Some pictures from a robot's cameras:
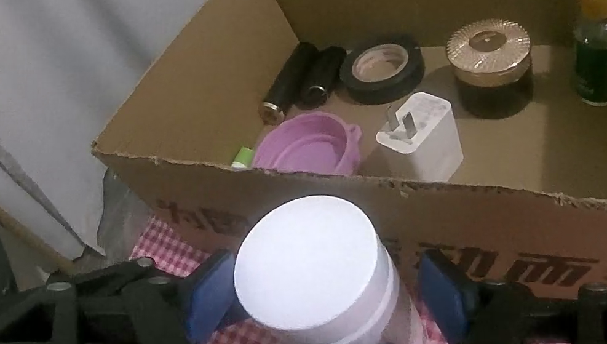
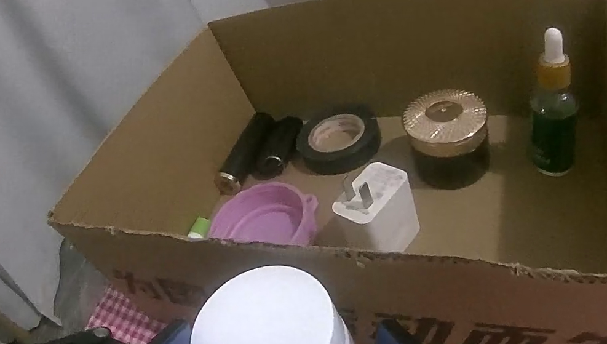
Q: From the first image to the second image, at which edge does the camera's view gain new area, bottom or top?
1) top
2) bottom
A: 1
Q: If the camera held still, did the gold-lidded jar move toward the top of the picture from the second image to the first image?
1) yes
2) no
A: 1
